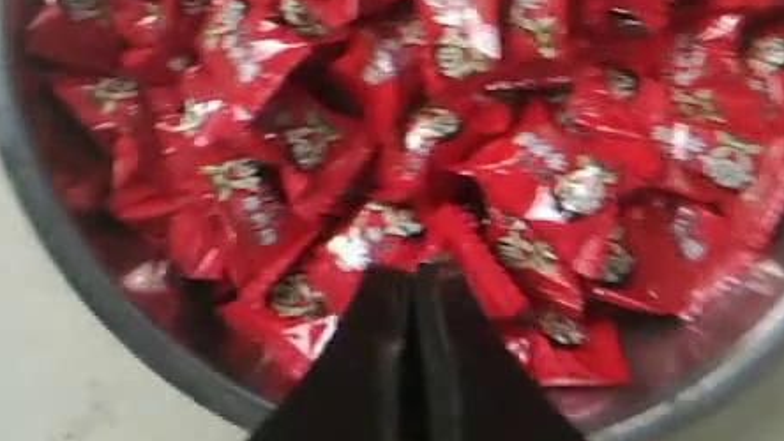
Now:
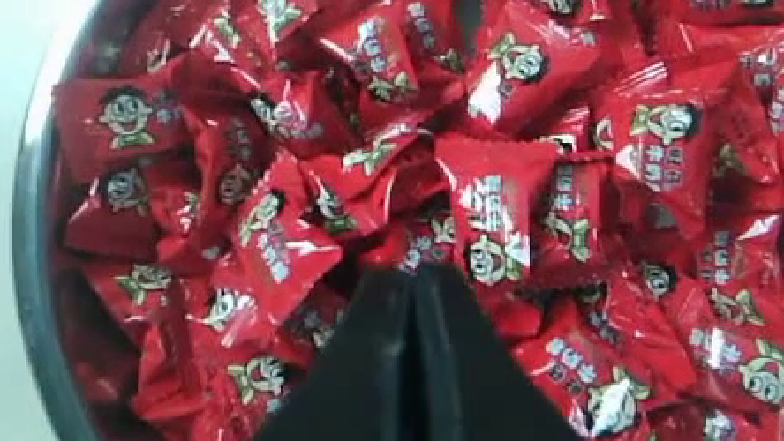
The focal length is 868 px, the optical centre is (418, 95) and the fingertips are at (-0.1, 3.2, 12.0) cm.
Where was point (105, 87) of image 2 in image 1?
out of view
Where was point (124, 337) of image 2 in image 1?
[93, 143]
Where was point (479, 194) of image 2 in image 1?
out of view
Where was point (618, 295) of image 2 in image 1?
[585, 95]
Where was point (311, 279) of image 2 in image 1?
[281, 74]
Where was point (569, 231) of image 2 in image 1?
[536, 30]
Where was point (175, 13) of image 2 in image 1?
out of view
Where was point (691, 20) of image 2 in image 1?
out of view
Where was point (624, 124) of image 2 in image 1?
out of view
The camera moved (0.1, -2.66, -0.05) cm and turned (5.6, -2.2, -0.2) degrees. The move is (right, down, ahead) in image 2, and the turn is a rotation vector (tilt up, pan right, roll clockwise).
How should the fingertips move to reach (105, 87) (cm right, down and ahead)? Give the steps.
Same point in image 1: out of view, so can't triangulate
Depth by eye ≈ 22.5 cm
Right of the camera = (x − centre x) × depth ÷ focal length = (105 − 418) × 22.5 ÷ 868 = -8.1 cm
Down from the camera = (y − centre y) × depth ÷ focal length = (87 − 95) × 22.5 ÷ 868 = -0.2 cm
Offset = (right, down, depth) − fingertips = (-8.1, -0.2, 22.5) − (-0.1, 3.2, 12.0) = (-8.0, -3.4, 10.5) cm
Would the fingertips close on that exact spot? no
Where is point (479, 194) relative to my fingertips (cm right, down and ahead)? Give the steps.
Same point in image 1: out of view, so can't triangulate
Depth by eye ≈ 21.3 cm
Right of the camera = (x − centre x) × depth ÷ focal length = (479 − 418) × 21.3 ÷ 868 = 1.5 cm
Down from the camera = (y − centre y) × depth ÷ focal length = (194 − 95) × 21.3 ÷ 868 = 2.4 cm
Offset = (right, down, depth) − fingertips = (1.5, 2.4, 21.3) − (-0.1, 3.2, 12.0) = (1.6, -0.8, 9.3) cm
Would the fingertips close on that exact spot? no
